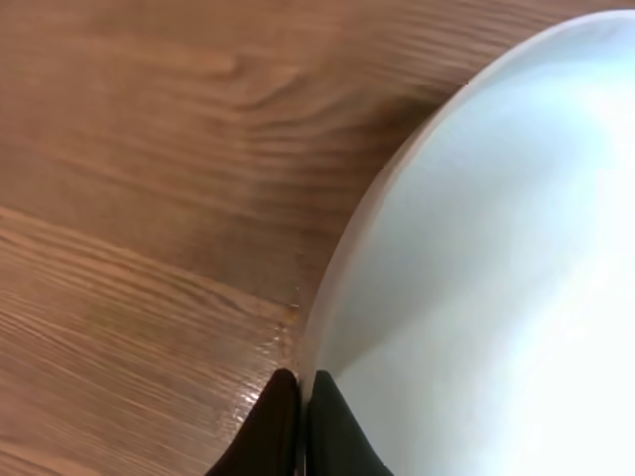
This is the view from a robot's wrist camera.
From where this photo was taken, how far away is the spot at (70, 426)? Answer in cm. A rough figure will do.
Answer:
28
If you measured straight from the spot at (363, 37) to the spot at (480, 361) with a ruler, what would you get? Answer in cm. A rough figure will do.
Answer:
16
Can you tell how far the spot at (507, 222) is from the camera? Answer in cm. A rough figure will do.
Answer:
11
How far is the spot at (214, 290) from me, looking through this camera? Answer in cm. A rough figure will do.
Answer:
25
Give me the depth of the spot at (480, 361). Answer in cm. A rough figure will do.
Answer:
12
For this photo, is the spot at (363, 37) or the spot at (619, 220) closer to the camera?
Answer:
spot at (619, 220)
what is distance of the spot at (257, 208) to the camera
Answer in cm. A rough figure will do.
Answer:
24
